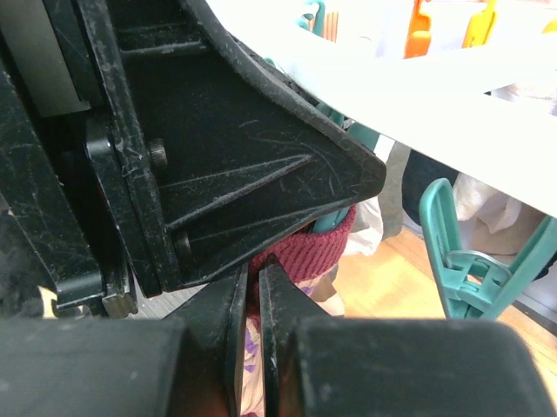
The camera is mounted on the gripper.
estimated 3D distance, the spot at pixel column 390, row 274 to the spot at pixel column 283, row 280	52.4 centimetres
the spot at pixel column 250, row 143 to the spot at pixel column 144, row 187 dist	3.0 centimetres
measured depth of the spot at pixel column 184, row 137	8.6 centimetres
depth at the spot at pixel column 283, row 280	10.9 centimetres
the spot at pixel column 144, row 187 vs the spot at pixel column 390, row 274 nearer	the spot at pixel column 144, row 187
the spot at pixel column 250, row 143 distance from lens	9.6 centimetres
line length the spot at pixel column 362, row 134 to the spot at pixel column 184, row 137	6.9 centimetres
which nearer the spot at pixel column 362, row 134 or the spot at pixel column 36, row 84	the spot at pixel column 36, row 84
